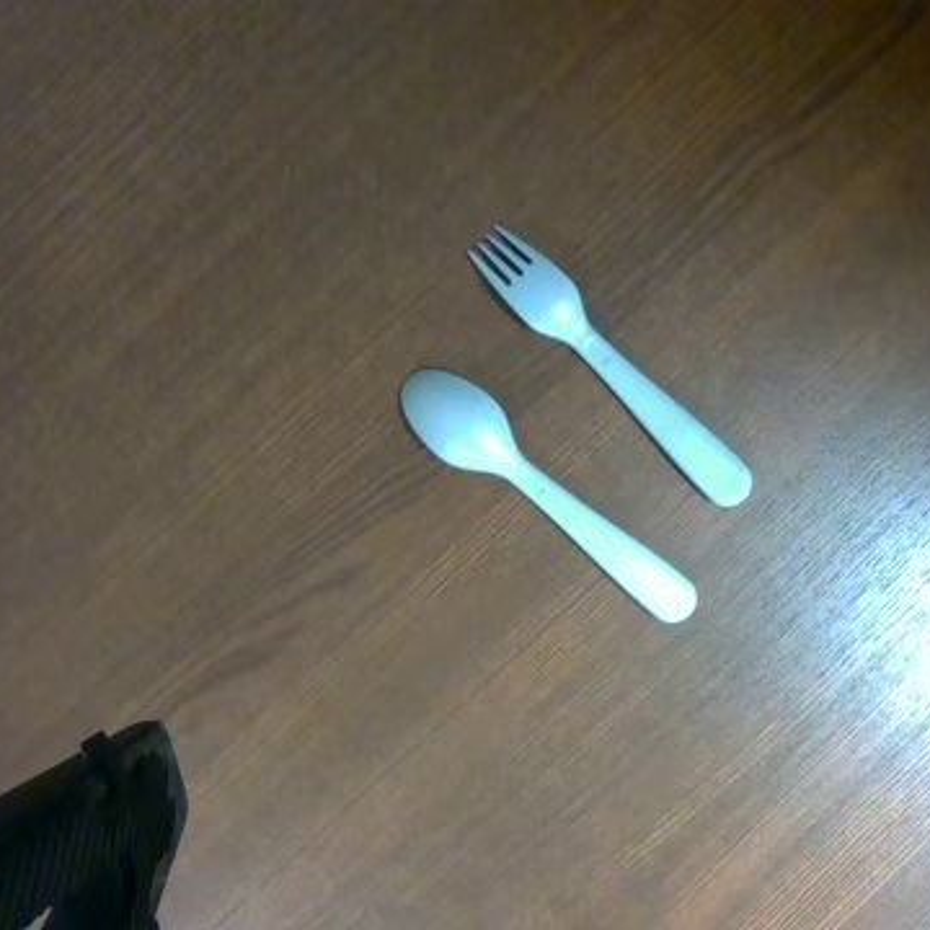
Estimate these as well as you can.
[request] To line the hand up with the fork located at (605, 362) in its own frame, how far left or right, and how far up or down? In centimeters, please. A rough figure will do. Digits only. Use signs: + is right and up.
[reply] 1, -4
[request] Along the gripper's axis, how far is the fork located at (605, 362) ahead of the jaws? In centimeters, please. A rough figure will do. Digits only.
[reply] 28
